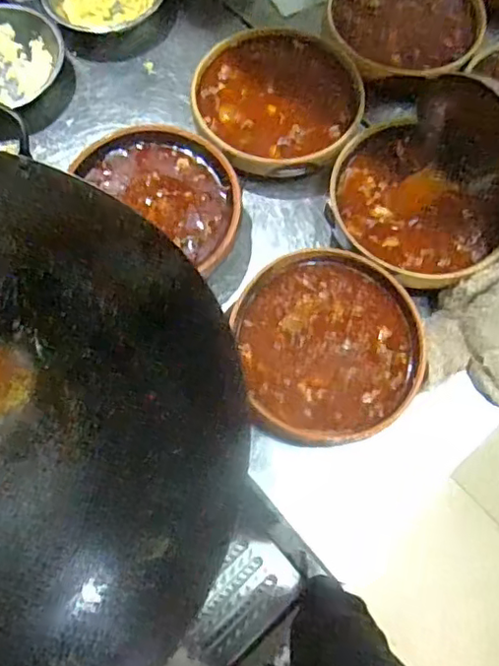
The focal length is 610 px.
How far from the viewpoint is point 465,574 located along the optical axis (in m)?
1.34

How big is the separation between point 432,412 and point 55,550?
1059mm

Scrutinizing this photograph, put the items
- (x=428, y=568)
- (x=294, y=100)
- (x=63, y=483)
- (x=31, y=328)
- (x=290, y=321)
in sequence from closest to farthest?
(x=63, y=483), (x=31, y=328), (x=290, y=321), (x=294, y=100), (x=428, y=568)

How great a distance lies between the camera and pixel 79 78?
2.563ft

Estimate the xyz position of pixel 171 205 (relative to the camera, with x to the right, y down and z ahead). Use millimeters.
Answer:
(-89, -146, 689)

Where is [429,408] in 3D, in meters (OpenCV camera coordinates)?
(0.394, 0.163, 1.392)

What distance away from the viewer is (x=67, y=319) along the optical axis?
1.907 feet

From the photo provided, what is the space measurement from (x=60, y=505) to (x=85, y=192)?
0.29m

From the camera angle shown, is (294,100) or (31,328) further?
(294,100)

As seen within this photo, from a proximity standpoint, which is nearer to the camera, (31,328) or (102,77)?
(31,328)

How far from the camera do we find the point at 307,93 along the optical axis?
0.73 m

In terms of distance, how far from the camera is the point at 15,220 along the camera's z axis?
587 millimetres

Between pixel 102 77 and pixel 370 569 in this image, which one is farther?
pixel 370 569

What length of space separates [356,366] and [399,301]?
0.08 metres

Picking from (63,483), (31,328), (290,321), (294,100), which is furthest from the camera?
(294,100)

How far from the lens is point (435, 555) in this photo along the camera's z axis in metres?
1.36

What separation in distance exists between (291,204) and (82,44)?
0.36m

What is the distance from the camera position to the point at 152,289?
56.2 cm

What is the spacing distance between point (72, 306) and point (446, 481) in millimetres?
1041

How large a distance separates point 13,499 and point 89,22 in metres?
0.63

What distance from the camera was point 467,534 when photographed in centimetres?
135.6

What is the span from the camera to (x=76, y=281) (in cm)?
58.4

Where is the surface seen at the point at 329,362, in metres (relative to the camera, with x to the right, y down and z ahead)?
(0.081, 0.029, 0.636)
